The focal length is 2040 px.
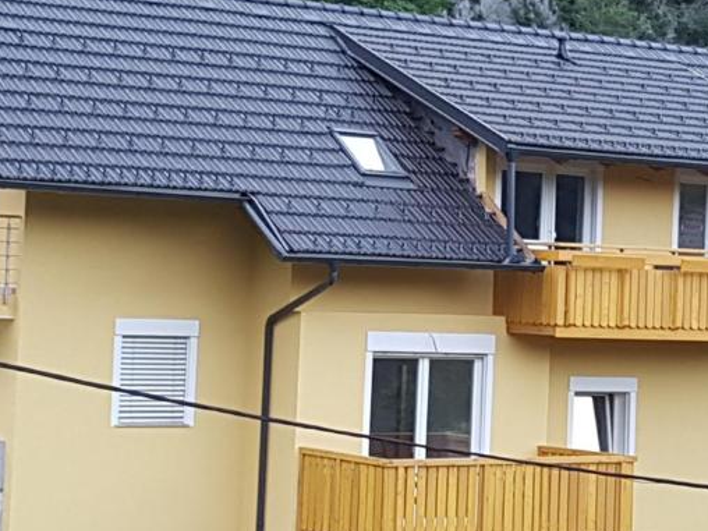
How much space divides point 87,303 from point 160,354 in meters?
1.05

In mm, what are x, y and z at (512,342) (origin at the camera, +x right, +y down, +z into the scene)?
(1738, 842, 22417)

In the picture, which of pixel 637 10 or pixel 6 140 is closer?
pixel 6 140

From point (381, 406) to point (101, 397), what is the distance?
9.84 feet

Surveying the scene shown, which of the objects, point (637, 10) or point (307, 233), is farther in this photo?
point (637, 10)

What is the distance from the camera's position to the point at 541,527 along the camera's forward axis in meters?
21.0

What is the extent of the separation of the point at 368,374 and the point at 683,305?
150 inches

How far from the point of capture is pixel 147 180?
20.1m

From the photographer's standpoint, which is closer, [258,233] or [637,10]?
[258,233]

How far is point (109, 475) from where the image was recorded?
20.5 m

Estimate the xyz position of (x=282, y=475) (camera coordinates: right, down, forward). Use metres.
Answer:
(-0.73, 2.14, 20.92)

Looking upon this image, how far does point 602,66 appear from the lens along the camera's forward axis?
25156 mm

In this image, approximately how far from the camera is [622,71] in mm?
25135

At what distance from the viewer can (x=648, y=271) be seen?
73.2ft

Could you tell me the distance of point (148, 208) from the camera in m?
20.8

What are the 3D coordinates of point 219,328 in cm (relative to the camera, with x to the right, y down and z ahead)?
(-140, 65, 2133)

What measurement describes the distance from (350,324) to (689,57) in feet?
26.5

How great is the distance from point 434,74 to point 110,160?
4.63 m

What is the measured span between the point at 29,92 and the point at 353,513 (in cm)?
532

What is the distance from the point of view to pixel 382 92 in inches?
922

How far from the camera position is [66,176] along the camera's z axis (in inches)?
771
